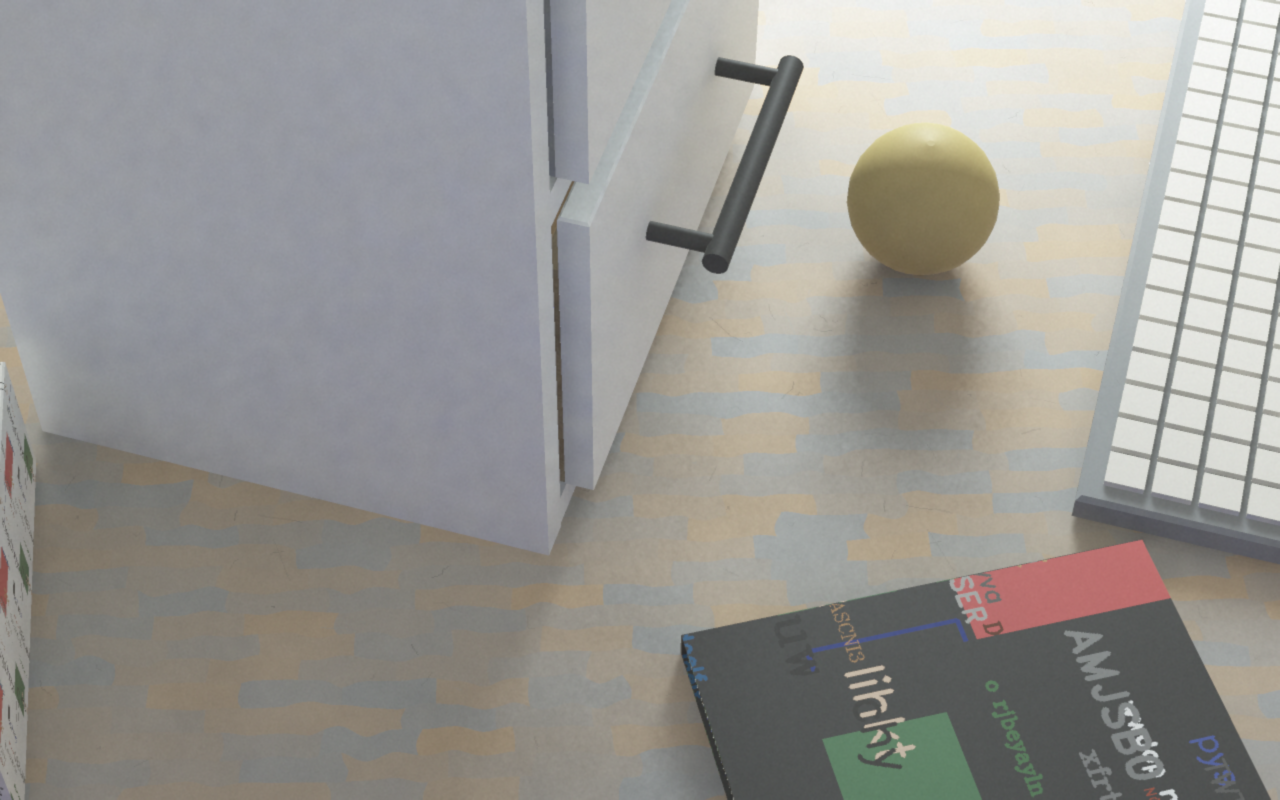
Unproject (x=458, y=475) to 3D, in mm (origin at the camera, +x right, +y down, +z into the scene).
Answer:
(-71, 29, 878)

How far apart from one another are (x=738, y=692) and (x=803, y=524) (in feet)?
0.310

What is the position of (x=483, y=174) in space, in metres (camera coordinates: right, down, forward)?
(-0.052, -0.075, 0.748)

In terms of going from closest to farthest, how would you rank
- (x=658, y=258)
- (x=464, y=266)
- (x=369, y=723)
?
(x=464, y=266), (x=369, y=723), (x=658, y=258)

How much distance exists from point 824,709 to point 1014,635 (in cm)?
8.2

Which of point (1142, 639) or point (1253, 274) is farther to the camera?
point (1253, 274)

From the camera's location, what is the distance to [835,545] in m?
0.905

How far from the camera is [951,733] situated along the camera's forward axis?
0.833 metres

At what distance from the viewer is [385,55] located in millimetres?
720

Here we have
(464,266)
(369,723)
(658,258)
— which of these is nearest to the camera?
(464,266)

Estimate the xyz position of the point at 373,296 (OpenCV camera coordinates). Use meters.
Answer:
(-0.096, -0.037, 0.812)

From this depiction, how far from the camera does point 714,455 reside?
93.5cm

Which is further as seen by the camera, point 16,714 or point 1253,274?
point 1253,274

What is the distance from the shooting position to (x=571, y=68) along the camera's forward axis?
0.734 metres

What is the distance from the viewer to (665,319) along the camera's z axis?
38.76 inches

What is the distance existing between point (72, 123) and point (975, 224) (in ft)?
1.260

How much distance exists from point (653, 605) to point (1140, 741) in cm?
19.3

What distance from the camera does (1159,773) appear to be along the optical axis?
822 mm

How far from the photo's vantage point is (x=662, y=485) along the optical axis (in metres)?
0.924

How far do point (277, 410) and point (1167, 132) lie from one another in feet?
1.436

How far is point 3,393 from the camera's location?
872 mm

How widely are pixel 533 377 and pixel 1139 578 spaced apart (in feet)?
0.831

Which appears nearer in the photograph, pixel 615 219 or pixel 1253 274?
pixel 615 219
